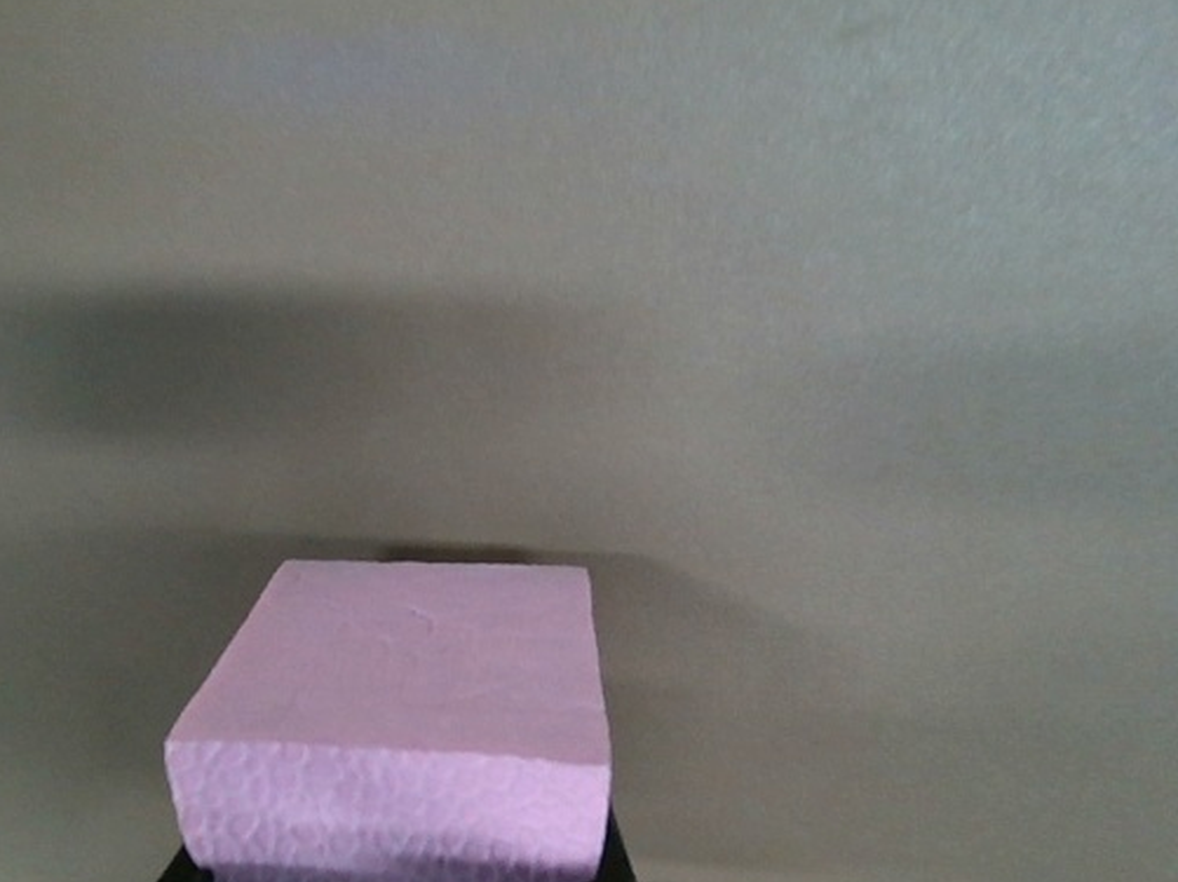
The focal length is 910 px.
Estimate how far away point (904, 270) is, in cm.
17.0
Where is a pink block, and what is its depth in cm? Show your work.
Pixel: (388, 756)
Opposite edges: (177, 810), (606, 810)
Span in pixels = 606 − 177 = 429 px
Physical span ≈ 5.6 cm
Distance = focal length × physical span / span in pixels = 910 × 5.6 / 429 = 11.9 cm
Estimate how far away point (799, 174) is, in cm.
16.8
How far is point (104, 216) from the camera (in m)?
0.19
